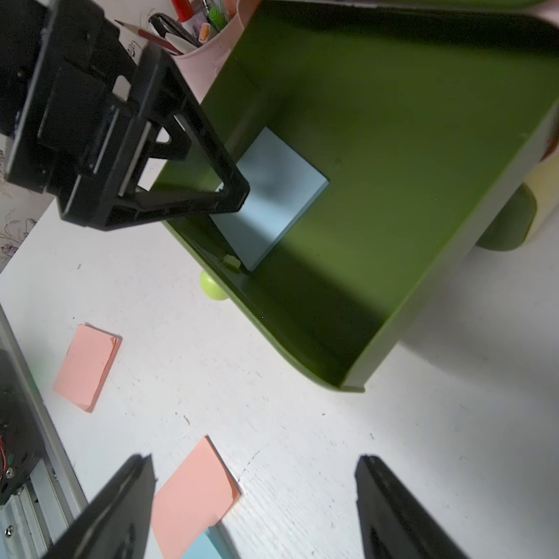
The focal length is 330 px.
Prompt: Estimate the camera's range to the light blue sticky note at (287, 184). (in meters) Leave out the unit.
Response: 0.225

Prompt: Measure the sideways offset of the light blue sticky note at (287, 184) from the jaws. (in meters) Leave out the unit. Positive means right.
Response: +0.026

Prompt: Quick one: in the hand's frame, is the light blue sticky note at (287, 184) up or down from the tool line, and how far? (in meters) Leave out the unit. Use signs: + is down.
Response: -0.047

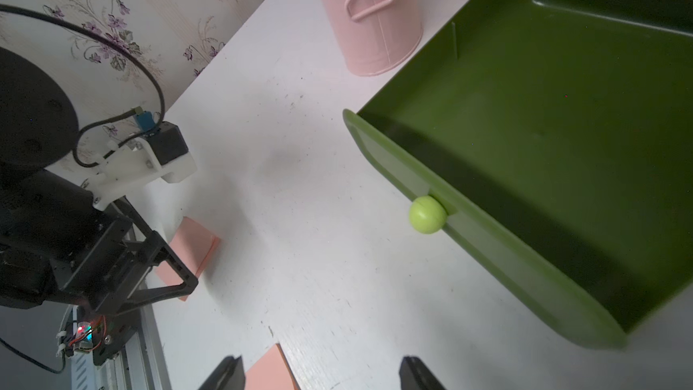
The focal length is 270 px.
Prompt: Estimate the camera's range to the round knob. (in meters) Leave out the unit.
Response: 0.170

Prompt: Measure the sideways offset of the round knob from the jaws. (in meters) Leave out the unit. Use signs: + is right.
Response: +0.070

Prompt: Quick one: in the hand's frame, is the round knob up or down from the tool line, and how far? (in meters) Leave out the unit. Positive means down.
Response: -0.013

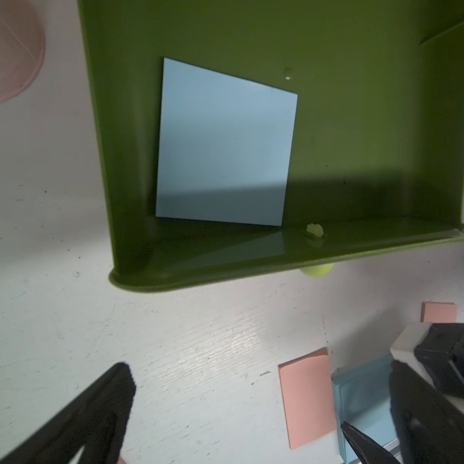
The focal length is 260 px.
Prompt: Estimate the camera's range to the light blue sticky note at (226, 116). (in meters) Leave out the unit.
Response: 0.146

Prompt: Measure the sideways offset of the light blue sticky note at (226, 116) from the jaws. (in meters) Leave out the unit. Use signs: + is right.
Response: -0.023

Prompt: Quick one: in the hand's frame, is the light blue sticky note at (226, 116) up or down from the tool line, and how far? (in meters) Leave out the unit. Positive means down.
Response: -0.075

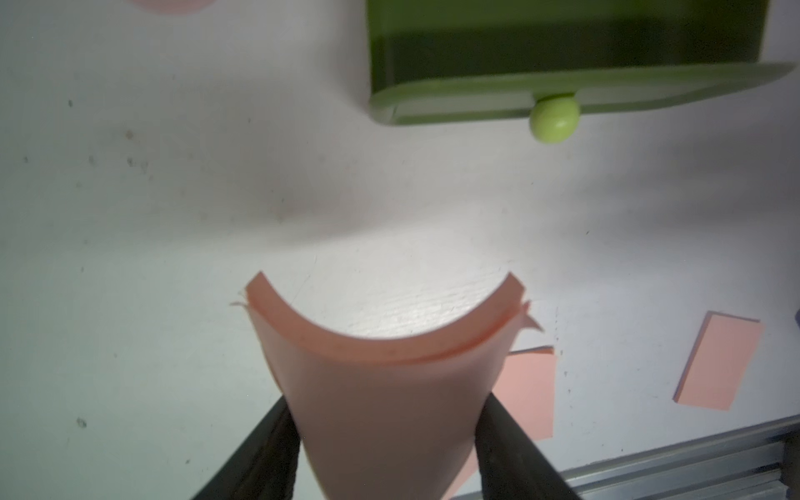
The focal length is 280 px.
Prompt: Estimate the camera's range to the round knob at (556, 111). (in meters) Leave out the unit.
Response: 0.142

Prompt: Measure the sideways offset of the round knob at (556, 111) from the jaws. (in meters) Leave out the unit. Positive means right.
Response: +0.082

Prompt: Quick one: in the hand's frame, is the round knob at (556, 111) up or down from the tool line, and how far? (in meters) Leave out the unit. Use signs: + is down.
Response: -0.081

